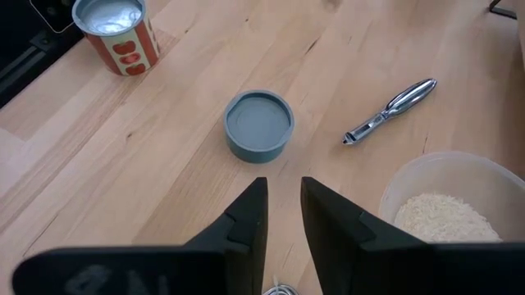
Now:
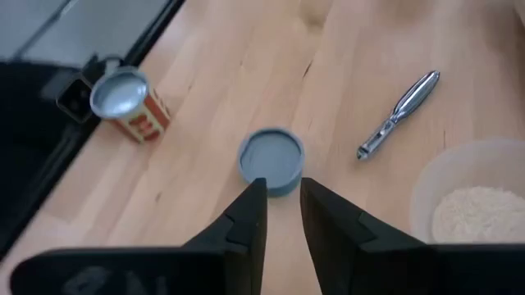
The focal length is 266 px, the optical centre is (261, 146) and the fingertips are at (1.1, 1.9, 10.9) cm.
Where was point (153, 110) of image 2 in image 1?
[143, 41]
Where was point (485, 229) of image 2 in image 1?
[439, 232]
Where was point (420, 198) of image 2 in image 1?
[393, 193]
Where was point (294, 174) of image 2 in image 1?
[279, 143]
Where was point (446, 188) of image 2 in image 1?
[416, 190]
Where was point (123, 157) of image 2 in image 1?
[98, 85]
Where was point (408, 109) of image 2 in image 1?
[400, 108]
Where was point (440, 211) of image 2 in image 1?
[405, 210]
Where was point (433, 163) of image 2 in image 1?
[413, 162]
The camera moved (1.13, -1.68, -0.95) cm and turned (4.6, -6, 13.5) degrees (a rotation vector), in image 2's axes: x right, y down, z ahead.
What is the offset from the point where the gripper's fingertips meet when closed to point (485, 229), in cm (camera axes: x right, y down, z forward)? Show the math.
In image 1: (439, 232)
Lens distortion: small
Corrected for the turn = (439, 232) rotated by (-4.6, 6, -13.5) degrees = (508, 212)
Parallax in x = 508 − 485 = 23 px
Pixels from centre = 508 − 261 = 247 px
Depth = (focal length × move right − pixels from centre × move ahead) / parallax = (266 × 1.13 − 247 × (-0.95)) / 23 = (300.58 − (-234.65)) / 23 = 535.23 / 23 = 23.3 cm
Right of the camera ≈ 19.9 cm
Down from the camera ≈ 7.3 cm
Offset = (right, down, depth) − fingertips = (19.9, 7.3, 23.3) − (1.1, 1.9, 10.9) = (18.8, 5.4, 12.4) cm
Between the fingers? no
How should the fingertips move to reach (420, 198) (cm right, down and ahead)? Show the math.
In image 1: (393, 193)
Lens distortion: small
Corrected for the turn = (393, 193) rotated by (-4.6, 6, -13.5) degrees = (442, 181)
Parallax in x = 442 − 420 = 22 px
Pixels from centre = 442 − 261 = 181 px
Depth = (focal length × move right − pixels from centre × move ahead) / parallax = (266 × 1.13 − 181 × (-0.95)) / 22 = (300.58 − (-171.95)) / 22 = 472.53 / 22 = 21.5 cm
Right of the camera = (x − centre x) × depth / focal length = (420 − 261) × 21.5 / 266 = 12.9 cm
Down from the camera = (y − centre y) × depth / focal length = (198 − 146) × 21.5 / 266 = 4.2 cm
Offset = (right, down, depth) − fingertips = (12.9, 4.2, 21.5) − (1.1, 1.9, 10.9) = (11.8, 2.3, 10.6) cm
Between the fingers? no
